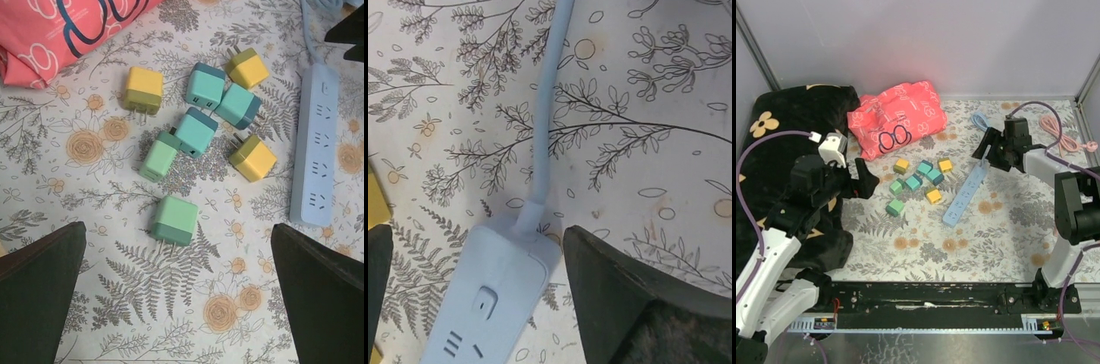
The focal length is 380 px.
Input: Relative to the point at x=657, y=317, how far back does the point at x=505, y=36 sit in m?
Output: Approximately 0.108 metres.
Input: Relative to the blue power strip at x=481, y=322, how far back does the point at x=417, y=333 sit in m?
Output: Approximately 0.055 metres.
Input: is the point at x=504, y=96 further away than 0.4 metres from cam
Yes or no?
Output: No.
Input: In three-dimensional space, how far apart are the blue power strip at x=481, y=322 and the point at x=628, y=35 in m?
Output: 0.151 metres or so.
